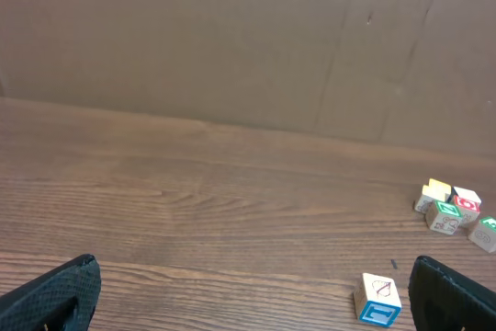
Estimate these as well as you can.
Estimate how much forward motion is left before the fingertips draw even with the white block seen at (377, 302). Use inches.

4.3 in from the fingertips.

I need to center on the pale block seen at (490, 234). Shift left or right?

Should be right.

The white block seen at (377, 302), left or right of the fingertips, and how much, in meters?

For the white block seen at (377, 302): 0.110 m to the right.

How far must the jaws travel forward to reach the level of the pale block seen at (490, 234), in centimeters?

22.9 cm or so.

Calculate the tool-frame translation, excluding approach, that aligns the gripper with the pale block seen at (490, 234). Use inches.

The in-plane displacement from the gripper axis to the pale block seen at (490, 234) amounts to 12.0 in to the right and 6.7 in down.

